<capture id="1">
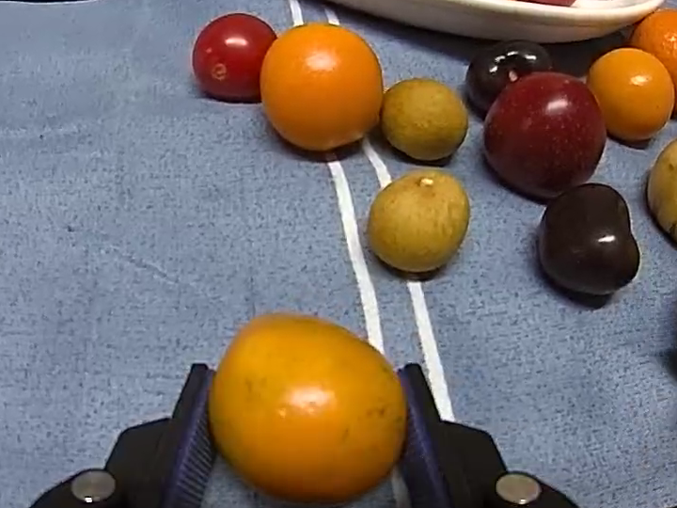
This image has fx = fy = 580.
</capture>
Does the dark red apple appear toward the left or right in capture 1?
right

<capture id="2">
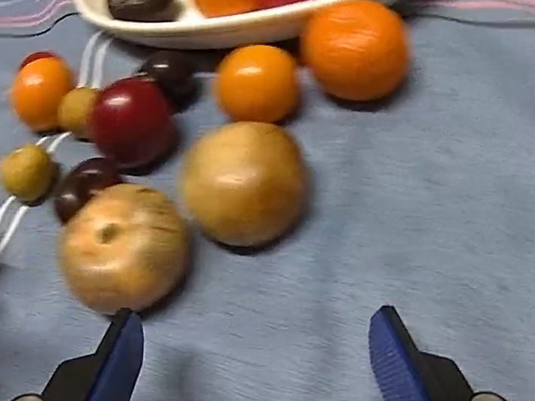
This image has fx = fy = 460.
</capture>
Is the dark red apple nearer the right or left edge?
left

